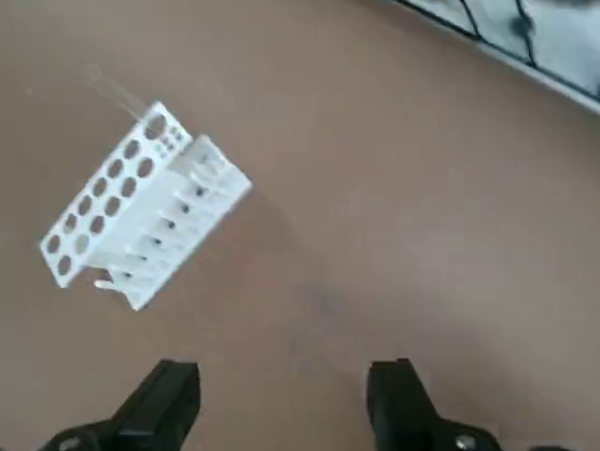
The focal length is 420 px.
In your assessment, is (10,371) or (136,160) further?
(10,371)

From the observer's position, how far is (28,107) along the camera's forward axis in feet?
2.375

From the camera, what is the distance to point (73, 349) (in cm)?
56.3

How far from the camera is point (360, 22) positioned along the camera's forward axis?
0.495 m

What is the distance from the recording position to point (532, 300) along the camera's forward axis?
0.357 meters

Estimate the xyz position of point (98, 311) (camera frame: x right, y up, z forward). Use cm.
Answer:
(-26.9, -11.5, 55.8)

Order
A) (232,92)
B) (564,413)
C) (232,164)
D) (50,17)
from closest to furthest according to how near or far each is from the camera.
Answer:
1. (564,413)
2. (232,164)
3. (232,92)
4. (50,17)

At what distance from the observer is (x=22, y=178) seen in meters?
0.690

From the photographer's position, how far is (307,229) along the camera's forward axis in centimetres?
46.1

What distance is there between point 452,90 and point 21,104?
0.714 m

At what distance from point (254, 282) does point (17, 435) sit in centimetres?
41.4

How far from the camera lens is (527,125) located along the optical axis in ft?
1.285

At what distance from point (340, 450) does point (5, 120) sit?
768 millimetres

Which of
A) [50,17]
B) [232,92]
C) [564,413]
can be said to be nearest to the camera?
[564,413]

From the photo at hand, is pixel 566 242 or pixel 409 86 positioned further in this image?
pixel 409 86

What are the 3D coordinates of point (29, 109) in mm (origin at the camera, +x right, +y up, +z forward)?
(-460, 197, 723)

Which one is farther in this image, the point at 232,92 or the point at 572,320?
the point at 232,92

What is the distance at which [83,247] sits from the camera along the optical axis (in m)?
0.461

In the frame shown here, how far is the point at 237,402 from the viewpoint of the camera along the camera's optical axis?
1.473 feet

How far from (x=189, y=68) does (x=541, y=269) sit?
506mm

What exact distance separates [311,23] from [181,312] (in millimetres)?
390

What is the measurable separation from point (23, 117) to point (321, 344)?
655 mm

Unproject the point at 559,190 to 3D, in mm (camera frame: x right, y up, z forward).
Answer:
(234, 32, 368)
